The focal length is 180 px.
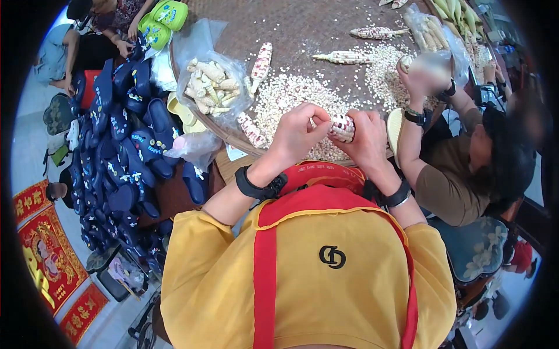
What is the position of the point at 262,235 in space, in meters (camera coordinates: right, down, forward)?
(-0.022, 0.069, 0.183)

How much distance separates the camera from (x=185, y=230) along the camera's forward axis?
244 millimetres

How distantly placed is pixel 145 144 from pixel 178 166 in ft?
0.63

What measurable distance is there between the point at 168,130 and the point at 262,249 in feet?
2.04

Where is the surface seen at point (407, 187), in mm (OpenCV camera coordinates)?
(233, 30, 276)

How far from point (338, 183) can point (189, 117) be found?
0.58 metres

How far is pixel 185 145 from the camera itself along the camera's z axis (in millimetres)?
418

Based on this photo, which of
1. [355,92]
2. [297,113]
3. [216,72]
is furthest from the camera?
[355,92]

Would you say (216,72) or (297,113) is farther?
(216,72)

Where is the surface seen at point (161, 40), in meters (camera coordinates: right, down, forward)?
(-0.482, -0.518, 0.431)

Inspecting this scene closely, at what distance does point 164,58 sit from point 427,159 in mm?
1075

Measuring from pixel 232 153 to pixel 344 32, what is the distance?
0.64m

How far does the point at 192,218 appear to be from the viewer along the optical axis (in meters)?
0.26

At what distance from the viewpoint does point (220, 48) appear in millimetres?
535

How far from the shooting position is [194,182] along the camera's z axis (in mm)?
673

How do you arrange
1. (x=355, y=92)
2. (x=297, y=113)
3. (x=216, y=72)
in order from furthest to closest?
1. (x=355, y=92)
2. (x=216, y=72)
3. (x=297, y=113)

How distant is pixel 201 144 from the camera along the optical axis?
1.502 feet

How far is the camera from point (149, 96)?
0.52 metres

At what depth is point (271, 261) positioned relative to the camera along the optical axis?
0.518 feet

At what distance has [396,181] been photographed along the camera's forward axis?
27.7cm

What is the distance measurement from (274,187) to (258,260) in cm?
16.4
